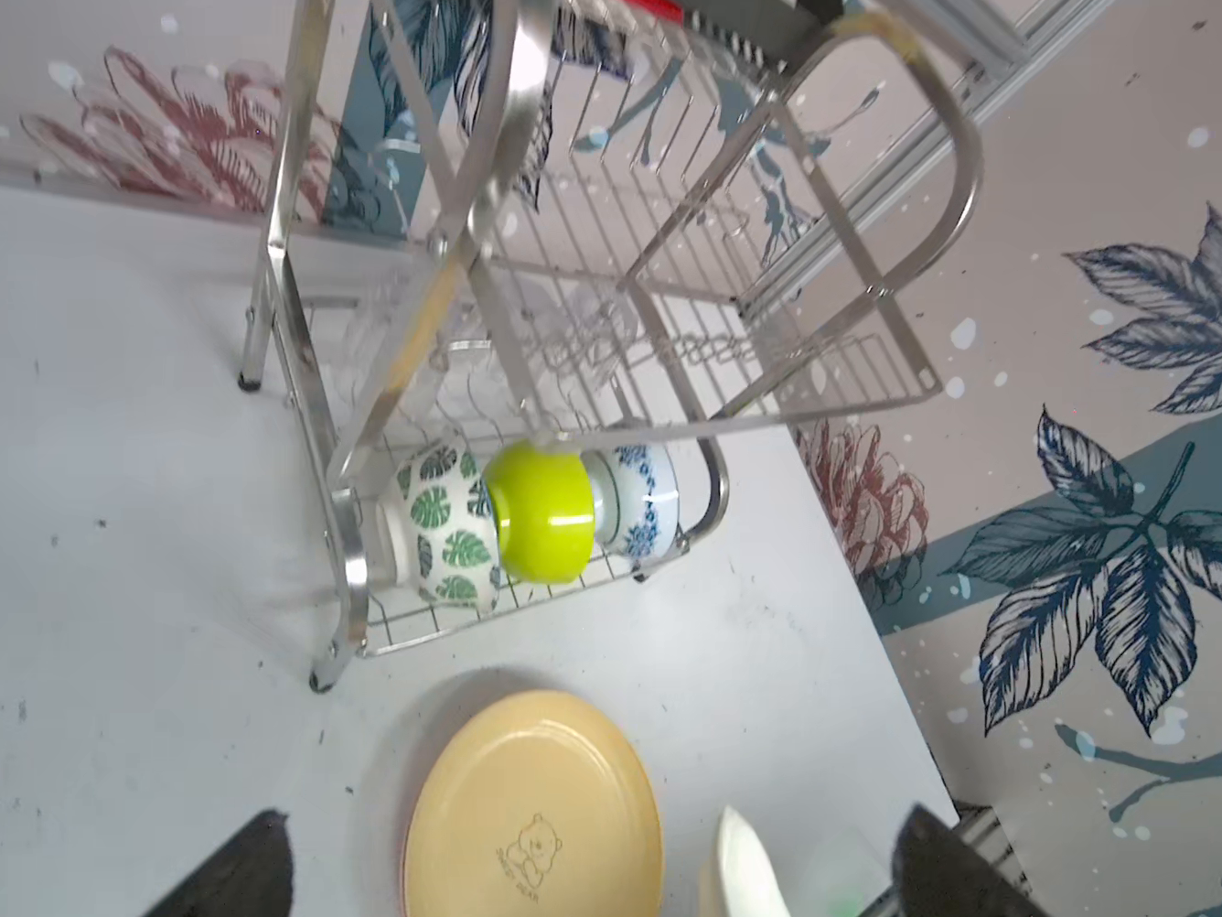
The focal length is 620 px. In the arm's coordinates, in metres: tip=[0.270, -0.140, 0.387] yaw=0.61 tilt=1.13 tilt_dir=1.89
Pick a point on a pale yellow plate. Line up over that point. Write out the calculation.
Pale yellow plate: pixel (535, 823)
Where the gripper would land: (252, 899)
Offset right in the image ~ 0.174 m
Offset up in the image ~ 0.044 m
Image right, in the arm's axes = (cos(yaw), sin(yaw)) = (cos(0.61), sin(0.61)) = (0.820, 0.573)
Image up, in the arm's axes = (-sin(yaw), cos(yaw)) = (-0.573, 0.820)
Move = offset right * image right + offset up * image up = 0.174 * (0.820, 0.573) + 0.044 * (-0.573, 0.820) = (0.117, 0.136) m
Goal = tip + move = (0.270, -0.140) + (0.117, 0.136) = (0.387, -0.004) m
Distance to move = sqrt(0.117**2 + 0.136**2) = 0.179 m
Lined up before the move (within 0.02 m)? 0.179 >= 0.02, so no
